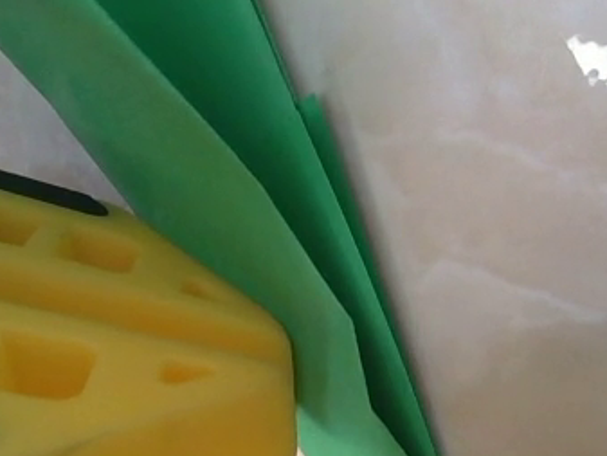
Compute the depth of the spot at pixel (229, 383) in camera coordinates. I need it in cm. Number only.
8.0
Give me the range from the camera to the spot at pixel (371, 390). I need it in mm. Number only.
85
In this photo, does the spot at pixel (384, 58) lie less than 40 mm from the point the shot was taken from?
No
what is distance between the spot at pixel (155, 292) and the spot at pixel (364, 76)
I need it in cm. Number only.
3.7
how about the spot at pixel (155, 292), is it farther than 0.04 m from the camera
Yes
